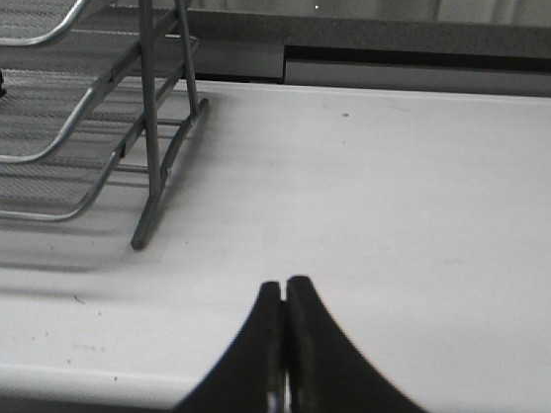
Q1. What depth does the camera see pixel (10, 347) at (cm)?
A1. 30.9 centimetres

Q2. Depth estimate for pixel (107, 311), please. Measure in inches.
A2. 13.1 inches

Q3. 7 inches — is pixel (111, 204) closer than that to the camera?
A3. No

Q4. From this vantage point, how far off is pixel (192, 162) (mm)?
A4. 496 millimetres

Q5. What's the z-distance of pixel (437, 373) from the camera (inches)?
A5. 11.8 inches

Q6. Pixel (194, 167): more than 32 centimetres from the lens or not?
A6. Yes

